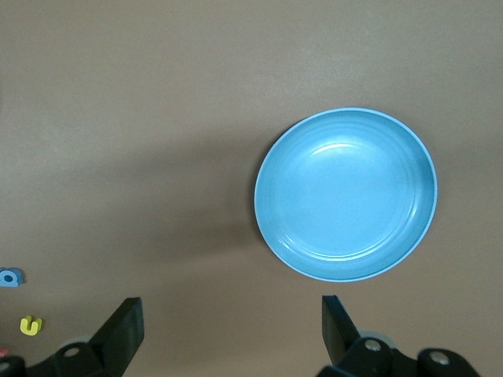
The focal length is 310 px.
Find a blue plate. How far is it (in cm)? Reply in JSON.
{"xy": [346, 194], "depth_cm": 35.1}
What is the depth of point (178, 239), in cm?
37.8
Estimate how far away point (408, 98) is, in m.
0.33
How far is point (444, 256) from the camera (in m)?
0.37
